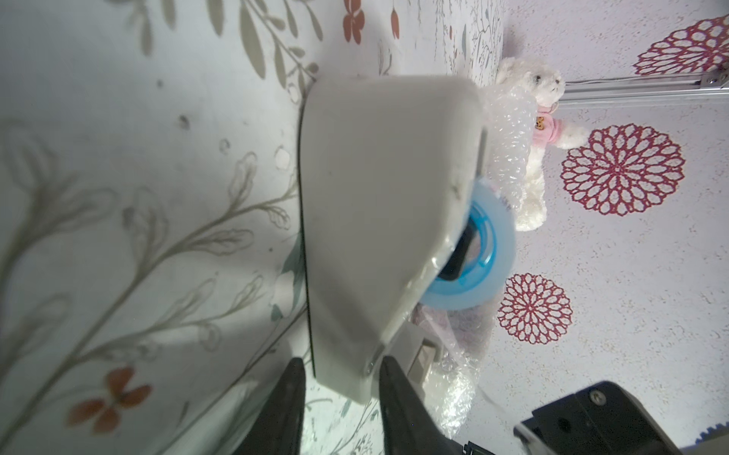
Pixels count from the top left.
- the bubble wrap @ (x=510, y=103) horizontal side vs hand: right
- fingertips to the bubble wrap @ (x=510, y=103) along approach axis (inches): 7.2
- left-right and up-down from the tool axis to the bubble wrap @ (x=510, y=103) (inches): 5.7 to the right and 3.0 up
